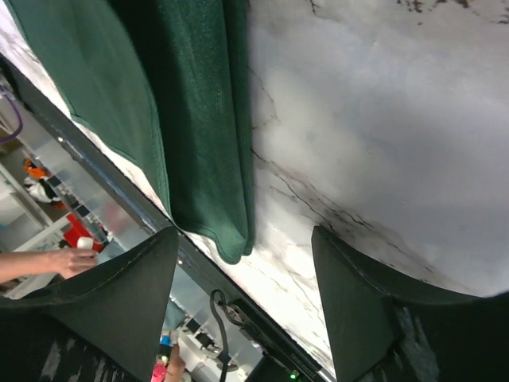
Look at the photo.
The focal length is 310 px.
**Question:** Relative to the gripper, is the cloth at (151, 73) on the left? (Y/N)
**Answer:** Y.

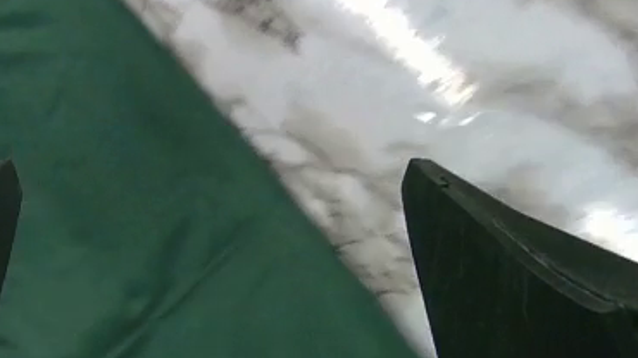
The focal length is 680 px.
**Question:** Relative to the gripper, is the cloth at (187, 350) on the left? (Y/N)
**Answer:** Y.

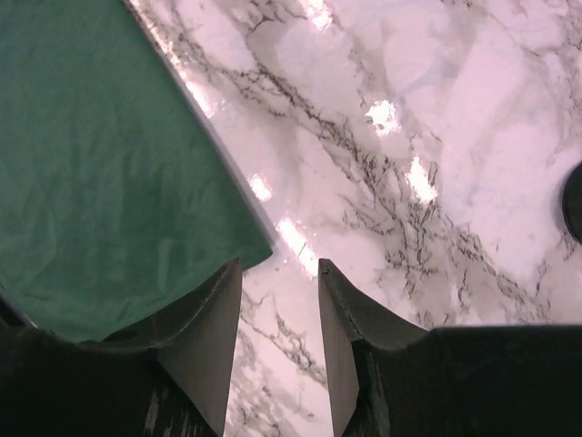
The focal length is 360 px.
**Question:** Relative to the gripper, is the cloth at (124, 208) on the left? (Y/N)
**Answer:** Y.

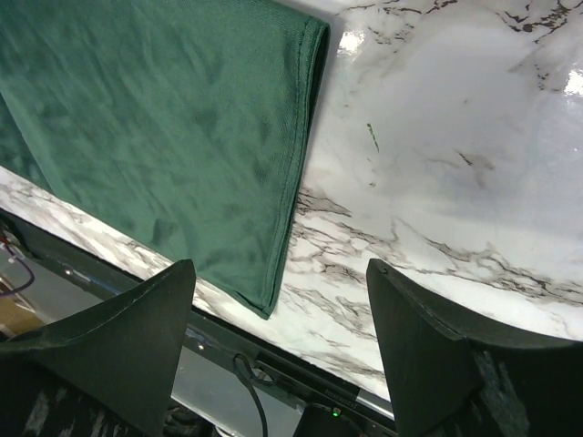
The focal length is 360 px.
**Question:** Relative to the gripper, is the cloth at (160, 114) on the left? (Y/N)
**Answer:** Y.

